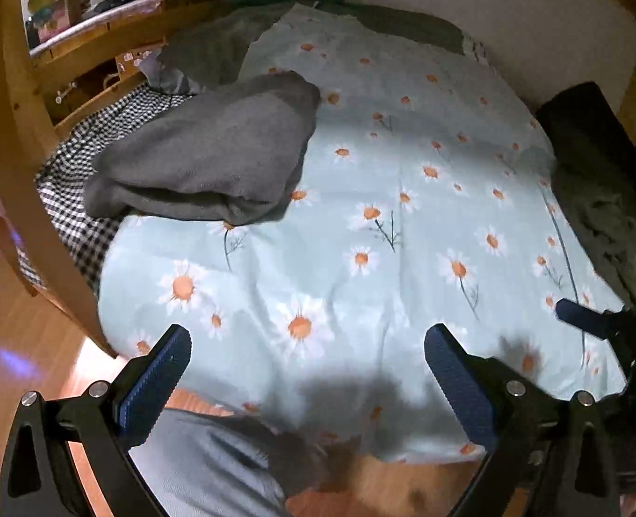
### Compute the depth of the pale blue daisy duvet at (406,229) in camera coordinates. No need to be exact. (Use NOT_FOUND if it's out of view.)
roughly 29 centimeters

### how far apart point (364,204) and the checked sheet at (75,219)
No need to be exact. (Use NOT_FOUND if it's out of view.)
roughly 35 centimeters

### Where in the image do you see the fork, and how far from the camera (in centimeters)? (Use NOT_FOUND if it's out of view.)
NOT_FOUND

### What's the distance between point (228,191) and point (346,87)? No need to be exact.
roughly 35 centimeters

